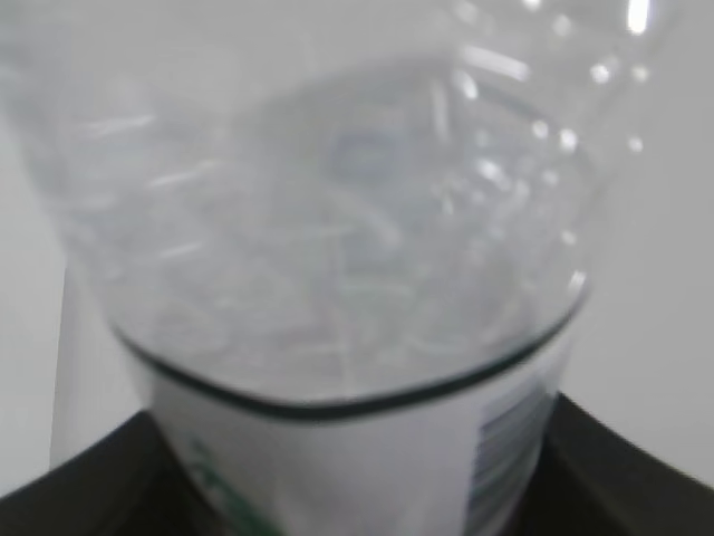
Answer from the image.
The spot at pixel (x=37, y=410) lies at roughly 41.7cm from the camera.
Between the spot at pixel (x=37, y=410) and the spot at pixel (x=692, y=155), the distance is 47.8cm.
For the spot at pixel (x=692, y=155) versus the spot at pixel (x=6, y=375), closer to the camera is the spot at pixel (x=692, y=155).
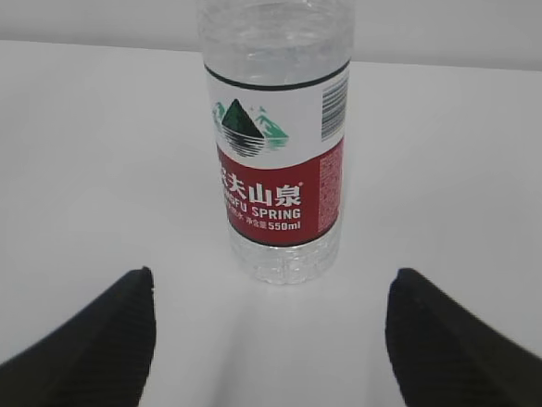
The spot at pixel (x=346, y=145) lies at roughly 35.5cm from the camera.
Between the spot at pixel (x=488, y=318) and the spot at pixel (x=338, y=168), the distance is 11.0cm.
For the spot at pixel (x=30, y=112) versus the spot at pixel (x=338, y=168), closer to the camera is the spot at pixel (x=338, y=168).
